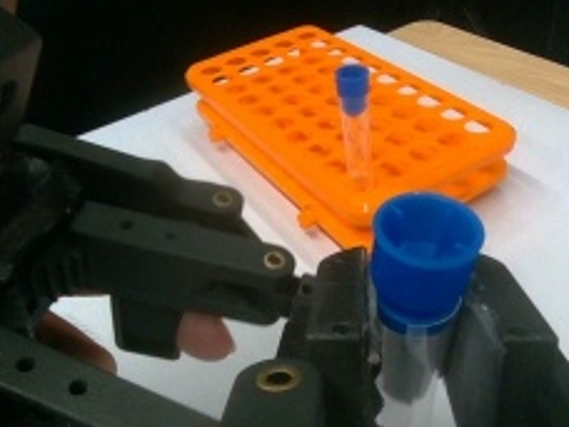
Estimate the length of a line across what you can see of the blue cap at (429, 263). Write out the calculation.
Actual span: about 1.5 cm
Opposite edges: (373, 257), (472, 268)
Span in the image = sqrt((472 - 373)^2 + (268 - 257)^2) = 100 px
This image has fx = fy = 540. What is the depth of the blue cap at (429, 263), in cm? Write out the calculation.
Distance = focal length * actual span / span in the image = 540 * 1.5 / 100 = 8.1 cm
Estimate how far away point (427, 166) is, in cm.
30.7
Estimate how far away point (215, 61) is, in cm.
43.5
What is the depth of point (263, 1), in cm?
118.0
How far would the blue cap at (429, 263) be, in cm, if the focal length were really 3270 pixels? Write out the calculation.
Distance = focal length * actual span / span in the image = 3270 * 1.5 / 100 = 49.0 cm
